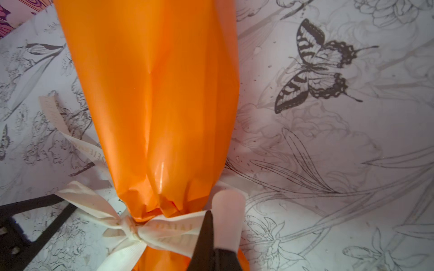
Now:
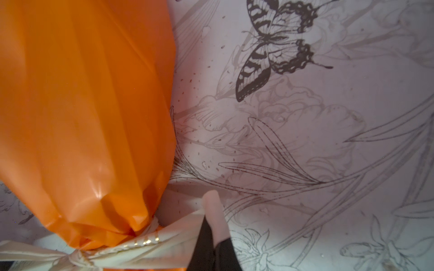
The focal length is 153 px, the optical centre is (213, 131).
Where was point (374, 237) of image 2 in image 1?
[374, 244]
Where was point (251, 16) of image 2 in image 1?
[299, 46]
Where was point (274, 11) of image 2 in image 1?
[319, 46]
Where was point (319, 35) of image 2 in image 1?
[355, 73]
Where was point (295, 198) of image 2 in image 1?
[311, 201]
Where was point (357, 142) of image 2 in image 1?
[373, 166]
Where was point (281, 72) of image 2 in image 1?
[316, 96]
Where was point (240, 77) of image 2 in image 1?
[280, 94]
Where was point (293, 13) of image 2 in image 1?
[335, 50]
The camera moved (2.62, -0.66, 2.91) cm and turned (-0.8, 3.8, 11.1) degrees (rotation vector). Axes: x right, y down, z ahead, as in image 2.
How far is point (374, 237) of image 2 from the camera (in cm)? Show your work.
Same point in image 1: (374, 244)
Lens distortion: small, but non-square pixels can throw off triangulation
Estimated depth: about 9.2 cm
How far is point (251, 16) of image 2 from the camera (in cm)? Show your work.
Same point in image 1: (299, 46)
Lens distortion: small, but non-square pixels can throw off triangulation
Estimated depth: about 12.4 cm
